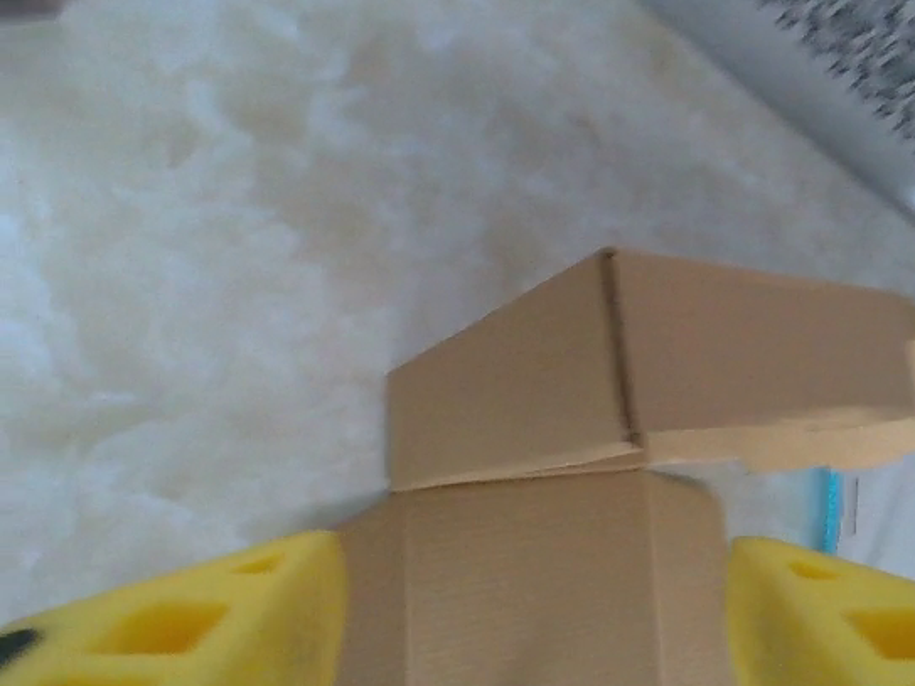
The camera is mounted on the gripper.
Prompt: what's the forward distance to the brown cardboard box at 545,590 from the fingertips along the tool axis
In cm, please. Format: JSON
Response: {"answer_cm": 15.9}

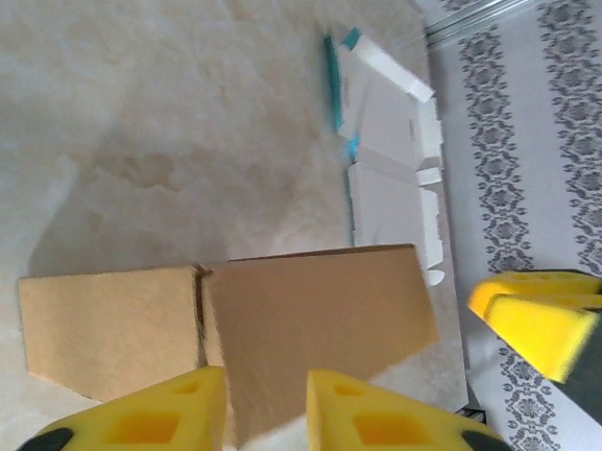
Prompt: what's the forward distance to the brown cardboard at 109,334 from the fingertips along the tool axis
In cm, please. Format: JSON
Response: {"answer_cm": 5.3}

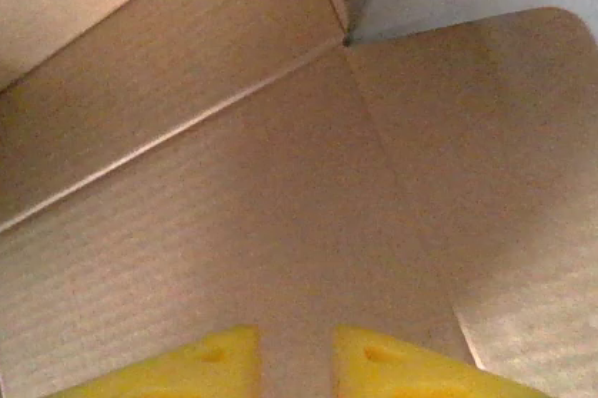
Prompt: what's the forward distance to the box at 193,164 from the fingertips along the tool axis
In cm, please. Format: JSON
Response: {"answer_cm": 6.9}

